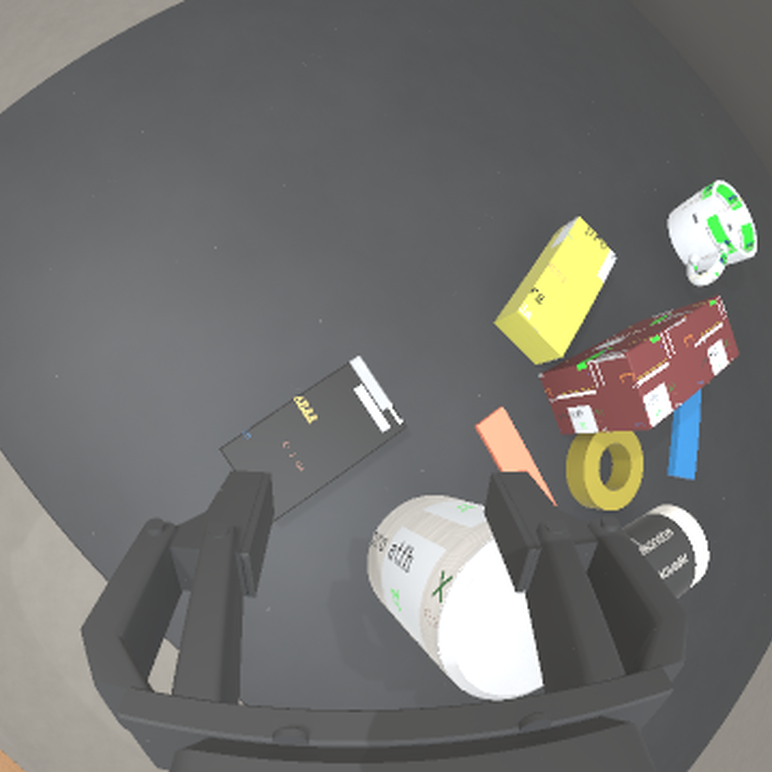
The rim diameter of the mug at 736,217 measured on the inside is 6 centimetres.
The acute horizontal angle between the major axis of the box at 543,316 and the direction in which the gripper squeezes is 51°.
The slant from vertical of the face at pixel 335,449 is 90°.
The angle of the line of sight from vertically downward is 18°.
